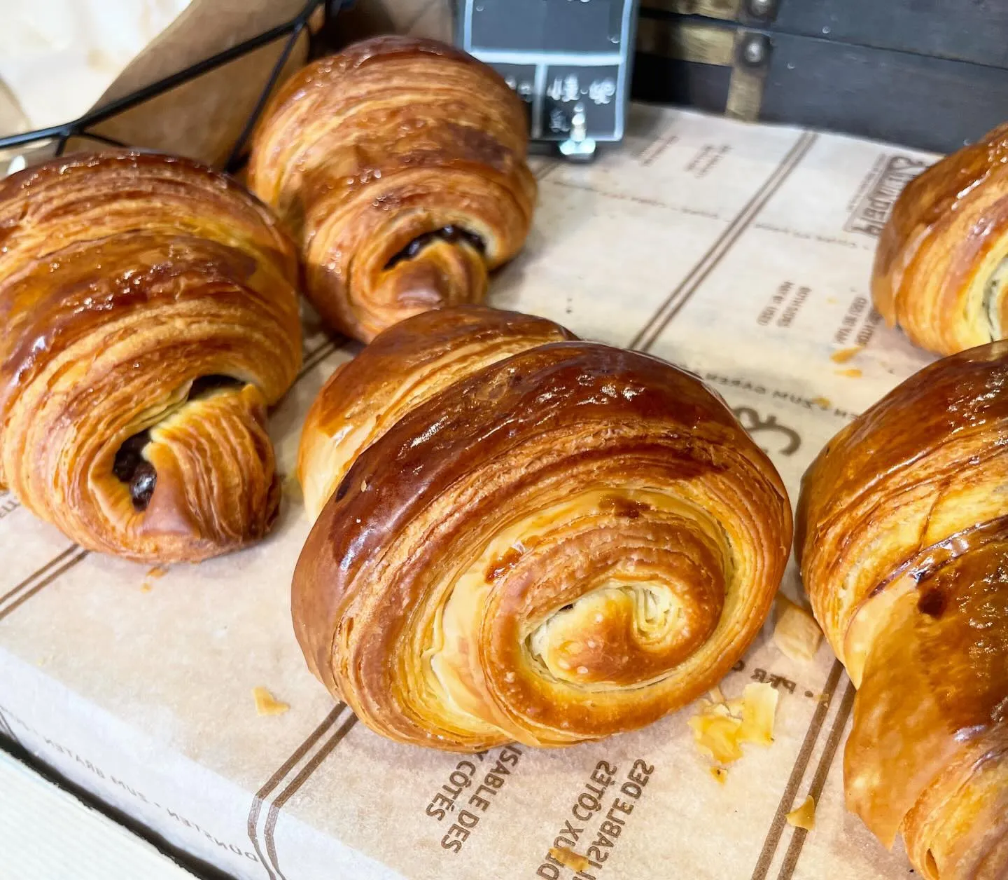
- What's the spatial distance between point (218, 57) and the golden flaky pastry at pixel (530, 537) in metres?
- Best guess: 0.210 metres.
- What's the spatial distance between point (945, 251) and the pastry crumb at pixel (735, 723) in metres?
- Best guess: 0.134 metres.
- What's the spatial distance between point (728, 547) and point (195, 300) in metres?
- Best guess: 0.130 metres.
- Checking: how far is the golden flaky pastry at pixel (530, 537) from my camera right now in metres?
- The golden flaky pastry at pixel (530, 537) sits about 0.243 metres away.
- How far away does the pastry crumb at pixel (735, 723) sit from the point where this was shot in metres?
- The depth is 0.269 metres.
- Order point (218, 57) and point (945, 251) by distance to the camera: which is closest?
- Point (945, 251), it seems.
